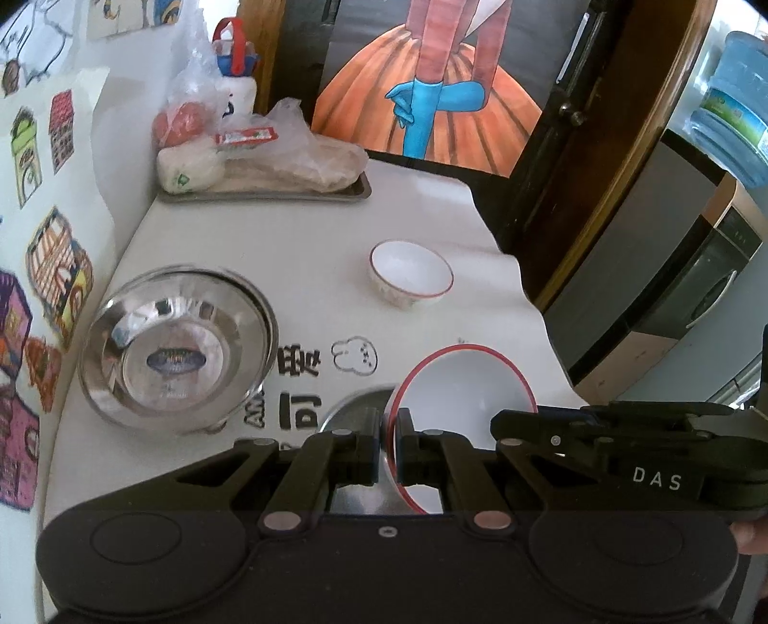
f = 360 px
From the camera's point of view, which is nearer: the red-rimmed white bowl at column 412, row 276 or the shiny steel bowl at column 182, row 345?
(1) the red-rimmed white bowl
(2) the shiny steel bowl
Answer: (2)
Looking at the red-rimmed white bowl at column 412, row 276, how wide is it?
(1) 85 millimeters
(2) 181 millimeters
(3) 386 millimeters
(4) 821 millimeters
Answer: (1)
